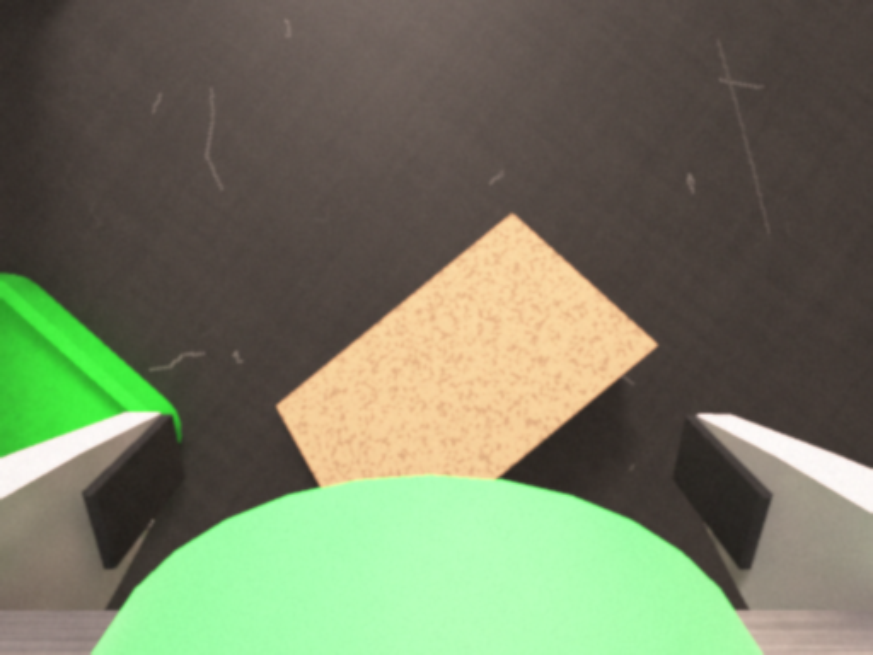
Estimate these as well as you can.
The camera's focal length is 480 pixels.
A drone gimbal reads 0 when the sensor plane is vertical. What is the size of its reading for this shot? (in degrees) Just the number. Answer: 89
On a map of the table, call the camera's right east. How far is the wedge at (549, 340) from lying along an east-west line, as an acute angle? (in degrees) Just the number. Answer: 39
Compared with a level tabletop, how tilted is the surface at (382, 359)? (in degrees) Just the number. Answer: 28
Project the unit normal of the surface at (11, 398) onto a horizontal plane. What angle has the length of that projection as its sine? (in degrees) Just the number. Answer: 0
